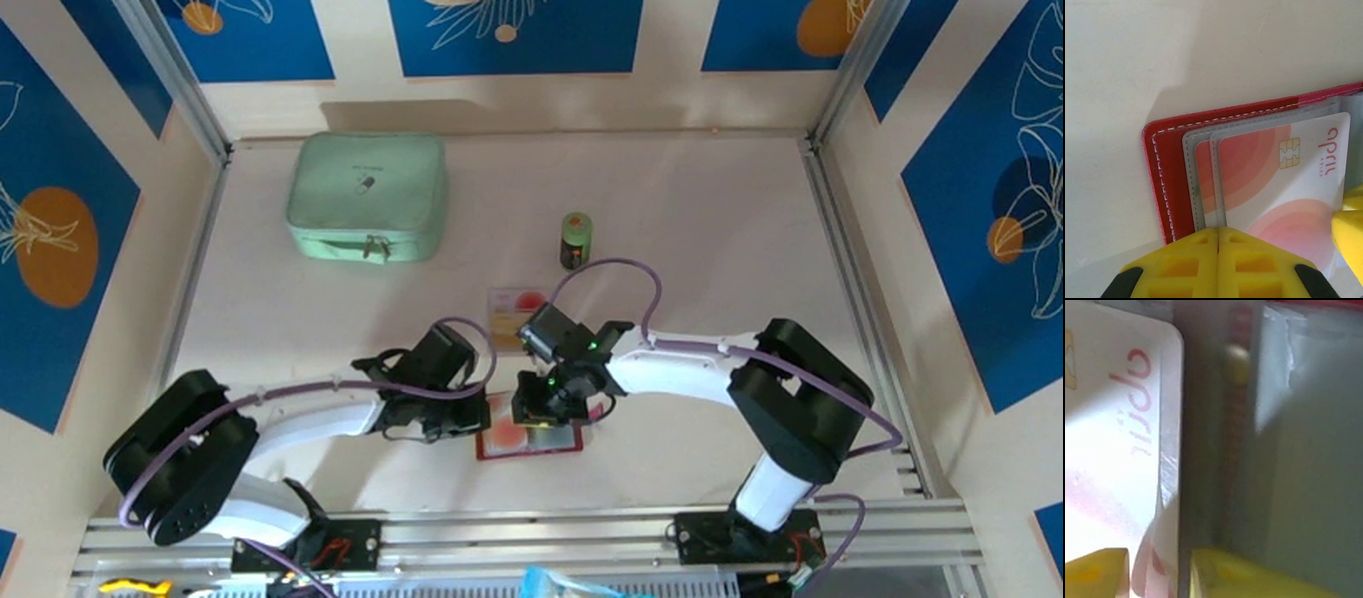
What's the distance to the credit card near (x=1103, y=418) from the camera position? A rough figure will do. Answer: About 9 centimetres from the camera.
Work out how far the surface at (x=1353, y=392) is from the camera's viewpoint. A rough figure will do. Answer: It's about 8 centimetres away.
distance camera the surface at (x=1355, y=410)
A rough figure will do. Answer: The camera is 8 centimetres from the surface at (x=1355, y=410).
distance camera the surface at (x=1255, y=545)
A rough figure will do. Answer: I'd say 10 centimetres.
